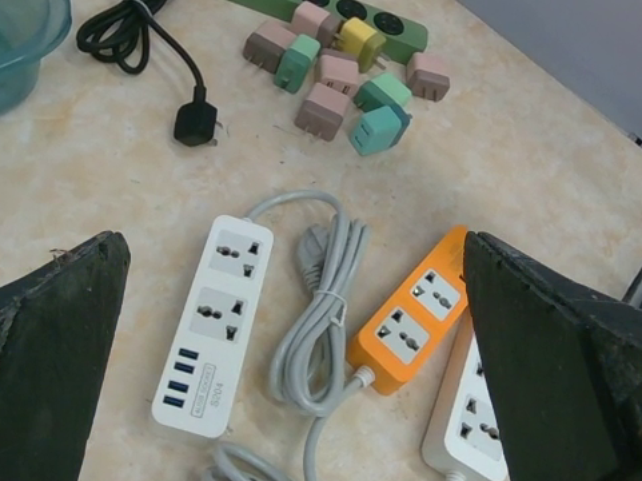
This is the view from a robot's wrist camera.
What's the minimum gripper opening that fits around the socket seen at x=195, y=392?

4.8 cm

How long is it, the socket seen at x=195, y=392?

15.5 cm

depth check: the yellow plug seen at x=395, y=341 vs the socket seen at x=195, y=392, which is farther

the yellow plug

